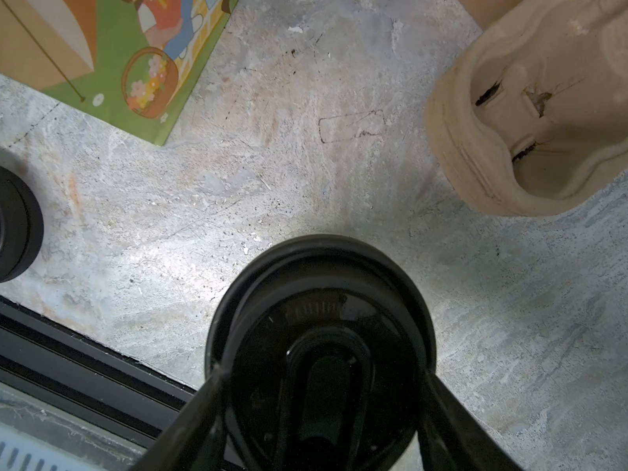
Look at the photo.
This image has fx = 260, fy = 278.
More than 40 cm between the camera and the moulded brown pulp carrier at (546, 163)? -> Nope
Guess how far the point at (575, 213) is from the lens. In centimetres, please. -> Maybe 23.0 cm.
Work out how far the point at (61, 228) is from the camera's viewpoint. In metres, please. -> Somewhere near 0.215 m.
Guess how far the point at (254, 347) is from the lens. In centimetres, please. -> About 8.9 cm.
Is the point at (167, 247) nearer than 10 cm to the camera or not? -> Nope
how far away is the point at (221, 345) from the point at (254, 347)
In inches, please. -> Roughly 1.0 in.
